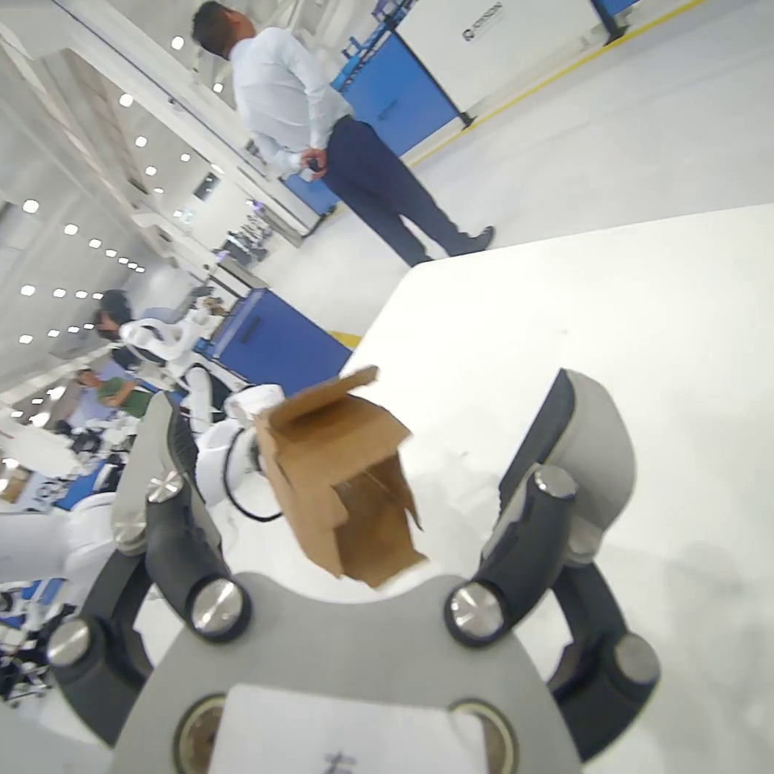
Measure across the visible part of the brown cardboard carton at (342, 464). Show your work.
Actual size ≈ 12.9 cm
Edges: (307, 389), (394, 575)
Size in the image = sqrt((394 - 307)^2 + (575 - 389)^2) = 205 px
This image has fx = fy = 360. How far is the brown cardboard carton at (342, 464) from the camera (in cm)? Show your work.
Distance from the camera = focal length * actual size / size in the image = 360 * 12.9 / 205 = 22.7 cm
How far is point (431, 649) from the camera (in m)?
0.052
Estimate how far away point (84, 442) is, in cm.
406.1
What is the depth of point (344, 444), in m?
0.216
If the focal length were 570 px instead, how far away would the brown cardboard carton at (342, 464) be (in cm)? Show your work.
Distance from the camera = focal length * actual size / size in the image = 570 * 12.9 / 205 = 35.9 cm
